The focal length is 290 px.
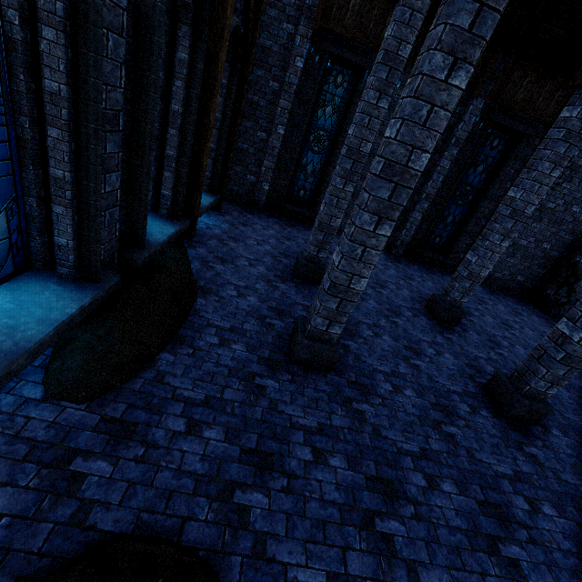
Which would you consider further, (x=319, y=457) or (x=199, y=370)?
(x=199, y=370)

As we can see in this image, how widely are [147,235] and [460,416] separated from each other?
20.9 feet

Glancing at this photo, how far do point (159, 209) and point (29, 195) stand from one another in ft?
10.3

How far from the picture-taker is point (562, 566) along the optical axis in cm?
326

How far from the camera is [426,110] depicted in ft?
9.96

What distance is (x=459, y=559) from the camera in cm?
298

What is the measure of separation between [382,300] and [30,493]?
7322 millimetres

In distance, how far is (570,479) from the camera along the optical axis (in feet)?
14.6

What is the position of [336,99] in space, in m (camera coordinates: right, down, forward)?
(1.54, -6.56, 9.98)

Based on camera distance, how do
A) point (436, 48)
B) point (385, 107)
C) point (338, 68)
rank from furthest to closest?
point (338, 68) → point (385, 107) → point (436, 48)

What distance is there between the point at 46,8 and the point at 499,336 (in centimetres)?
1063

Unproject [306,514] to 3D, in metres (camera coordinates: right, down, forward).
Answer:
(0.15, 2.21, 2.88)

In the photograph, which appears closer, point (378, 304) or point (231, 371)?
point (231, 371)

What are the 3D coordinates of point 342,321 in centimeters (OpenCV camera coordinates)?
(77, 45, 434)

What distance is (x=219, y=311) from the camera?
205 inches

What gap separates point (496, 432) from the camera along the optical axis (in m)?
4.82

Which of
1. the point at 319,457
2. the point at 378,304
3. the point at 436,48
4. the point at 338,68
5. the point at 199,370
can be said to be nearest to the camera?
the point at 436,48

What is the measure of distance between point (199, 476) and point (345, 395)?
2.35 meters

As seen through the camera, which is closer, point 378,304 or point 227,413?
point 227,413

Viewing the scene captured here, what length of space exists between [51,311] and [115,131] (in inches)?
90.2

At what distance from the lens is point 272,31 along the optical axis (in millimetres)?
8820

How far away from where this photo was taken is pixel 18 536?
2.15m

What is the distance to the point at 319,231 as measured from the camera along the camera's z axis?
22.3ft
